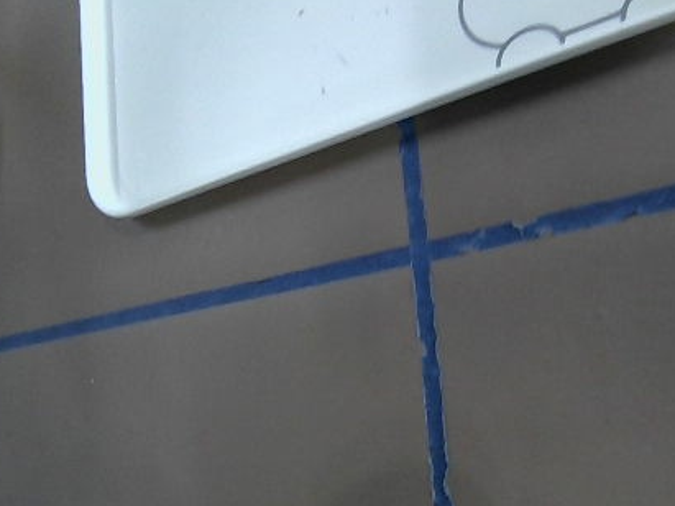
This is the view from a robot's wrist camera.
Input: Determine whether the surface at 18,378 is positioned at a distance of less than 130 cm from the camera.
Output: Yep
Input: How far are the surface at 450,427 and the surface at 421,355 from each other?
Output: The straight-line distance between the surface at 450,427 and the surface at 421,355 is 3.6 cm.
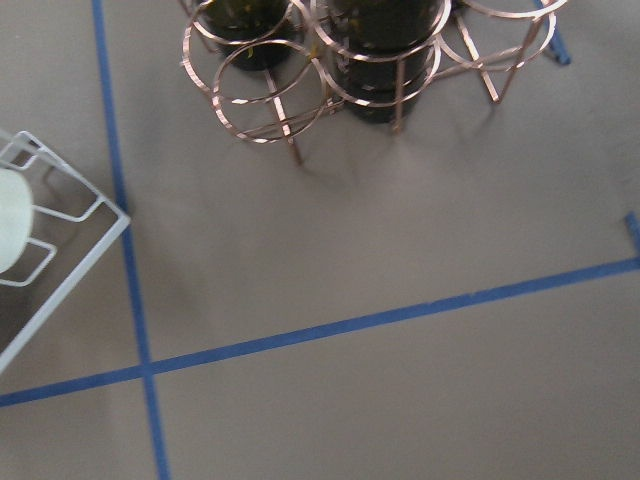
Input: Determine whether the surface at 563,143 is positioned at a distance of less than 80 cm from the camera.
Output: Yep
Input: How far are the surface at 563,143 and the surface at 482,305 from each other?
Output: The straight-line distance between the surface at 563,143 and the surface at 482,305 is 15.0 cm.
